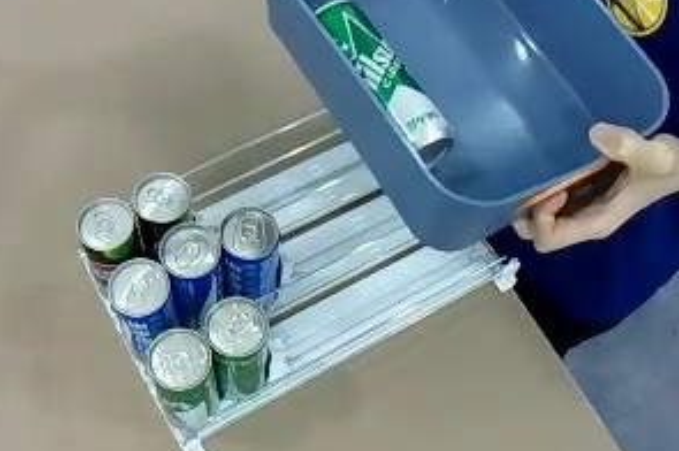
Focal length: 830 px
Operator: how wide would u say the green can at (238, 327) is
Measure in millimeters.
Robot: ~46 millimeters.
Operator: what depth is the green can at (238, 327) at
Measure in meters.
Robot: ~0.657 meters.
